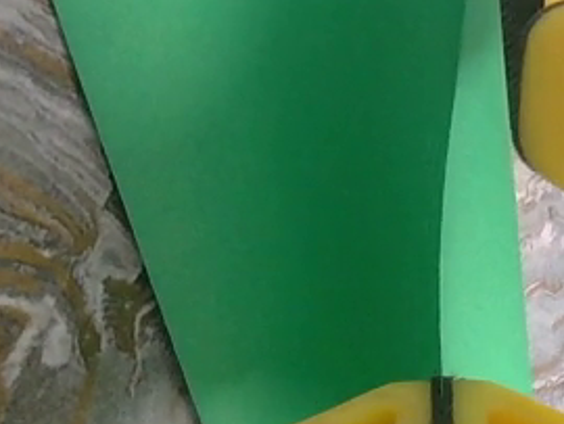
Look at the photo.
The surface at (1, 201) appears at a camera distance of 93 mm.
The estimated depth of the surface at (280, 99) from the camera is 112 mm.
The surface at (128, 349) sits 105 mm from the camera.
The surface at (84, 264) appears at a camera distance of 100 mm.
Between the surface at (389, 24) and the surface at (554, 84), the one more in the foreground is the surface at (554, 84).
